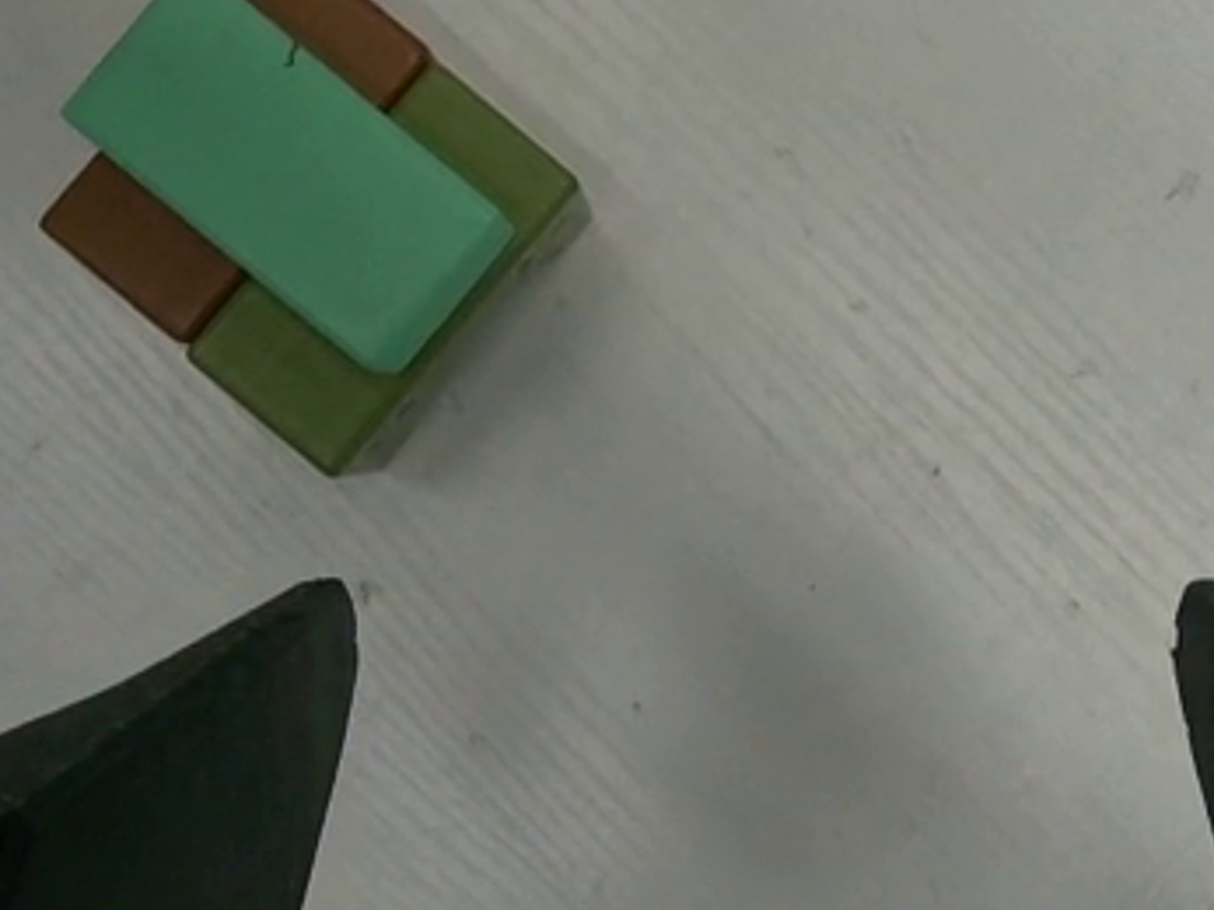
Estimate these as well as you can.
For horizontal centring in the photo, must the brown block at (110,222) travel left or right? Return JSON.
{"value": "right"}
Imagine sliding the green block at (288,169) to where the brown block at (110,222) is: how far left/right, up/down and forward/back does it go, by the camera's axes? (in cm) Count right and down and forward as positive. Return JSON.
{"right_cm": -3.1, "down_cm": 0.6, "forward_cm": 1.1}
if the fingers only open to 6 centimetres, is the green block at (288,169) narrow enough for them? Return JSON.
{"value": true}
